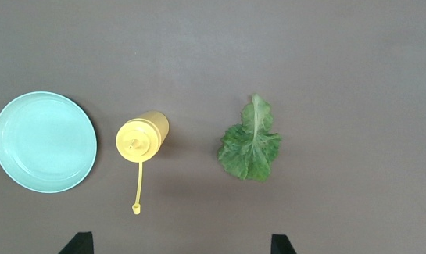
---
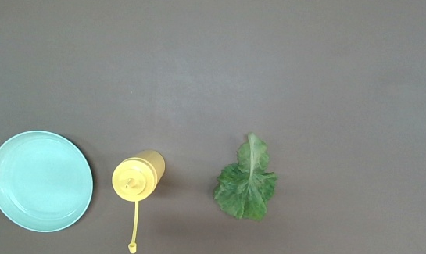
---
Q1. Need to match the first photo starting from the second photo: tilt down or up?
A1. Down

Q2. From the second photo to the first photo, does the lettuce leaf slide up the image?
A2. Yes

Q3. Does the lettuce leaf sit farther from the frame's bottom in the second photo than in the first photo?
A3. No

